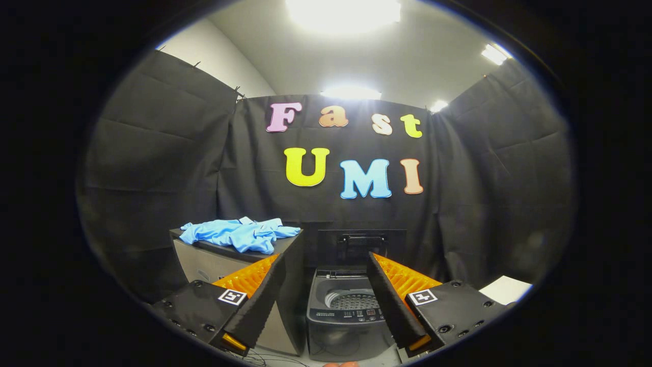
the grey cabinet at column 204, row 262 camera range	0.274 metres
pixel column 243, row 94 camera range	1.261 metres
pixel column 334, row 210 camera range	1.108 metres
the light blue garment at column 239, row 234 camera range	0.343 metres
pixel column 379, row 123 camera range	1.242 metres
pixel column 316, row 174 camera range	1.145 metres
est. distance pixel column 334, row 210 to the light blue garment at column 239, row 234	0.807 metres
